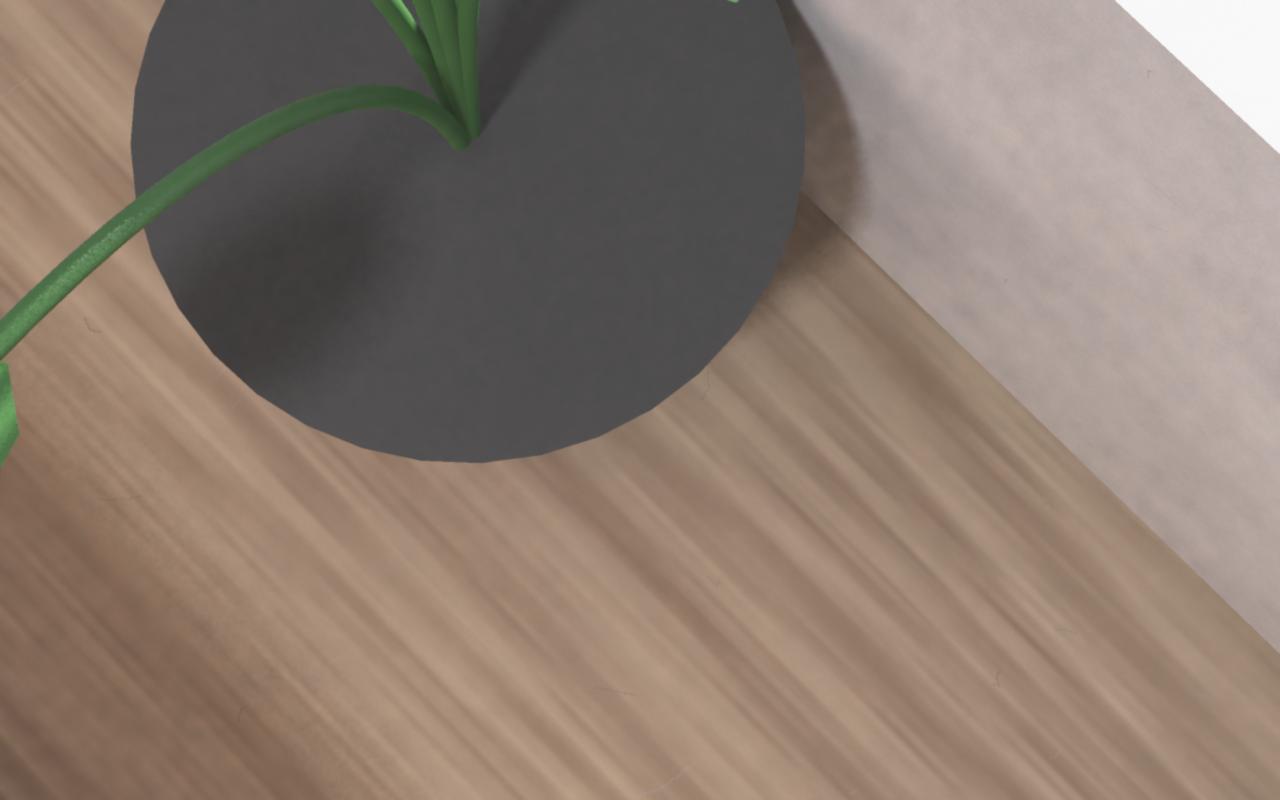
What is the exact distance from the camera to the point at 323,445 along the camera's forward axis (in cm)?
58.7

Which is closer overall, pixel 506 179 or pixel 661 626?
pixel 506 179

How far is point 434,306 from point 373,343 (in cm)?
1.4

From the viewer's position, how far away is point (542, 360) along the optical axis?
0.467 metres

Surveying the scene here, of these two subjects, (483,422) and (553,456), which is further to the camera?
(553,456)

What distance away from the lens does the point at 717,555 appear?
1.913ft

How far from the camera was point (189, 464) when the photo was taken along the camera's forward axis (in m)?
0.586

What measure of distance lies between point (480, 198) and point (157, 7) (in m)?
0.174

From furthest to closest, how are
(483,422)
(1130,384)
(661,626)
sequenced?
(661,626)
(1130,384)
(483,422)

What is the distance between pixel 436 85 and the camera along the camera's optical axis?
1.450ft

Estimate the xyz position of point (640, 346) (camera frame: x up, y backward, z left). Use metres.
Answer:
(0.011, -0.468, 0.000)

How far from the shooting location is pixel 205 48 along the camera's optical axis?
0.478 m

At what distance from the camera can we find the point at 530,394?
46.6 centimetres

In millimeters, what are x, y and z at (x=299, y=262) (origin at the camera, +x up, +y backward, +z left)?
(27, -470, 68)

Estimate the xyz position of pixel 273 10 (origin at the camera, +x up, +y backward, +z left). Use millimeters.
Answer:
(79, -480, 74)

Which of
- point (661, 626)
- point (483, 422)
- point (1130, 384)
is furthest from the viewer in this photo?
point (661, 626)

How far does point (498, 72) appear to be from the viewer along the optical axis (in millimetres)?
478

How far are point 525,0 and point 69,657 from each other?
20.8 cm

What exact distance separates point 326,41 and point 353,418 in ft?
0.255

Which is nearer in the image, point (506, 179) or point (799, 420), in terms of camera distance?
point (506, 179)

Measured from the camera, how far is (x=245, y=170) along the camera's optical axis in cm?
47.4

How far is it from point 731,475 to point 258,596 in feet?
0.393

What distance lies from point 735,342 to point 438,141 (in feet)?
0.457
